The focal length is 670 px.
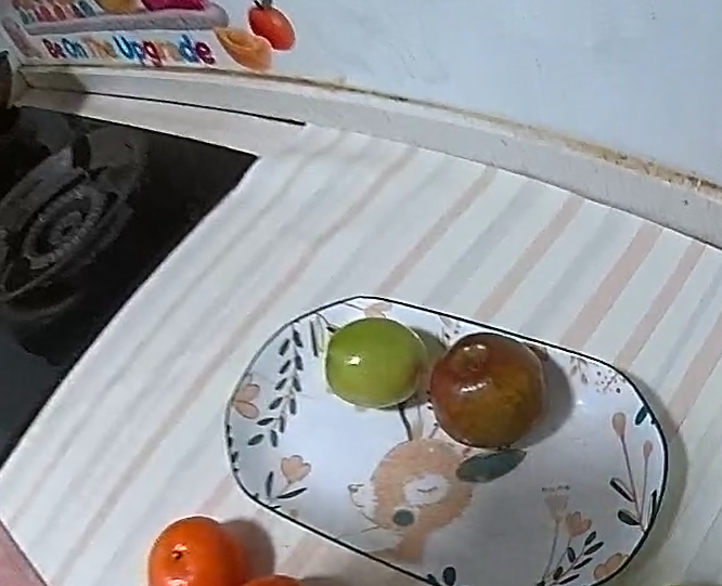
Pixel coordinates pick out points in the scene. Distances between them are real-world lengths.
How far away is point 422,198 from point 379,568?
300mm

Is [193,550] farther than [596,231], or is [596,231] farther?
[596,231]

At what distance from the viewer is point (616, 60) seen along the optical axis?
0.394m

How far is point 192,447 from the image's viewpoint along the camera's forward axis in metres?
0.463

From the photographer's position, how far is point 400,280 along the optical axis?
1.626 ft

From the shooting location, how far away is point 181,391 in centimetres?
49.9

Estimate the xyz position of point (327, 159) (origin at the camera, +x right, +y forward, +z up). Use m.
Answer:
(-0.034, 0.620, 0.125)

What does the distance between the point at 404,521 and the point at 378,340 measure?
4.16 inches

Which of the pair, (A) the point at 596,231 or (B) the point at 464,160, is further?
(B) the point at 464,160

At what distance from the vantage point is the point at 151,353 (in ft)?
1.765

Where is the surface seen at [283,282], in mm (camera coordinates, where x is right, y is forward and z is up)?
(-62, 535, 10)

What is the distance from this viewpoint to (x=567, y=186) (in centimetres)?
50.0

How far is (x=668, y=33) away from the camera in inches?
13.82

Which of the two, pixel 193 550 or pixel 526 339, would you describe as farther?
pixel 526 339

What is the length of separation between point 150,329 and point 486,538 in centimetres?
34.6

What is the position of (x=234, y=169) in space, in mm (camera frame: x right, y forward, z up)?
(-128, 658, 126)

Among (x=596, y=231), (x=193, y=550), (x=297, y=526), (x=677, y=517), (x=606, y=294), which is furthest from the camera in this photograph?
(x=596, y=231)

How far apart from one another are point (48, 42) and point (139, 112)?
324 millimetres

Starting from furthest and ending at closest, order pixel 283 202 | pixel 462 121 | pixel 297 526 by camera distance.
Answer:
pixel 283 202 > pixel 462 121 > pixel 297 526

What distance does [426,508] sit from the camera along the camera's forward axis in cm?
36.7

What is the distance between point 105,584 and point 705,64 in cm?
51.3

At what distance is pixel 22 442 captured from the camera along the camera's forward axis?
53.5 centimetres

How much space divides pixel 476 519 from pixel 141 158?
1.588 feet
